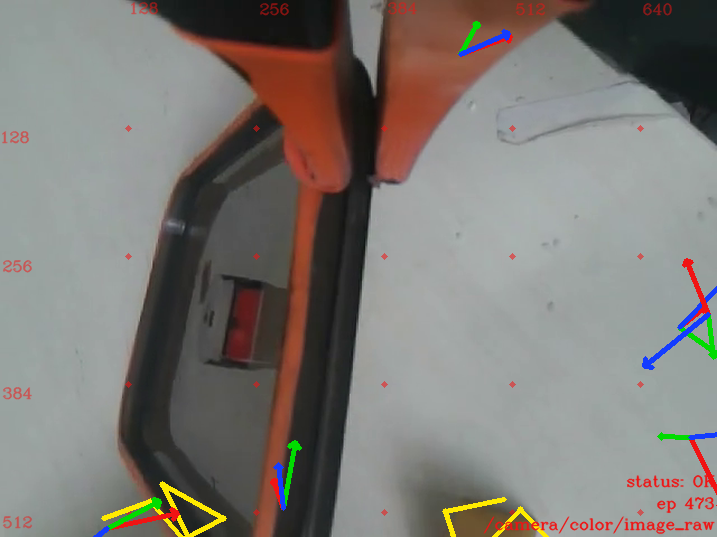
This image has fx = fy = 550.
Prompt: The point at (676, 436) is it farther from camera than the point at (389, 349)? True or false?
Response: false

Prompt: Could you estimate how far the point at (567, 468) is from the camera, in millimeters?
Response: 231 mm

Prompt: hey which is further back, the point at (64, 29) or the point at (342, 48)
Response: the point at (64, 29)

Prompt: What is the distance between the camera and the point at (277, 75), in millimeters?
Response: 76 mm

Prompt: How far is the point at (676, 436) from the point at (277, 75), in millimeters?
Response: 216 mm

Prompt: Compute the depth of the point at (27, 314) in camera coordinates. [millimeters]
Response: 360 mm

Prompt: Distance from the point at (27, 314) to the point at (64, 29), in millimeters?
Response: 203 mm

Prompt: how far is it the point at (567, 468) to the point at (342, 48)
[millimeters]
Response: 209 mm

